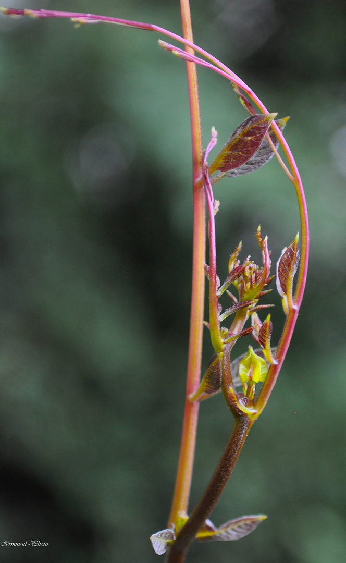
What is the true length of the small green leaf @ column 242, row 143, not its size in pixels? In inches, please. Roughly is fine. Say it as you would aloud. Answer: One inch.
